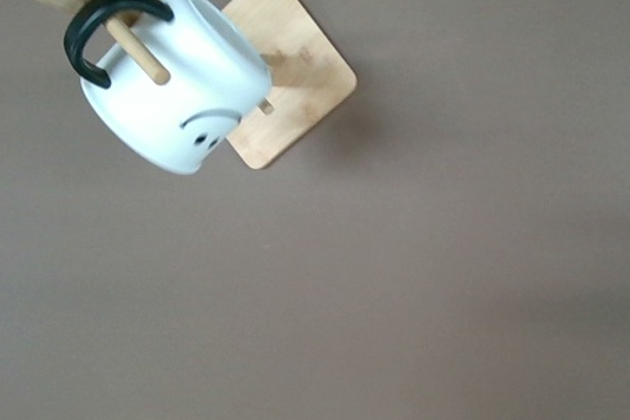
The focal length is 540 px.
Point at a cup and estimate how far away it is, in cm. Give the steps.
Position in the image: (175, 121)
Endpoints: (106, 123), (215, 7)
Size in the image = √((215 − 106)² + (123 − 7)²) = 159 px
Physical size ≈ 10.0 cm
Distance = focal length × physical size ÷ size in the image = 540 × 10.0 ÷ 159 = 34.0 cm
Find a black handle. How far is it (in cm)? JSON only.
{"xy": [114, 2], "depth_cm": 29.4}
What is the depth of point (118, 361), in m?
0.694
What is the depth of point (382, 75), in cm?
58.9
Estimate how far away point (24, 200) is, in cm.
67.2
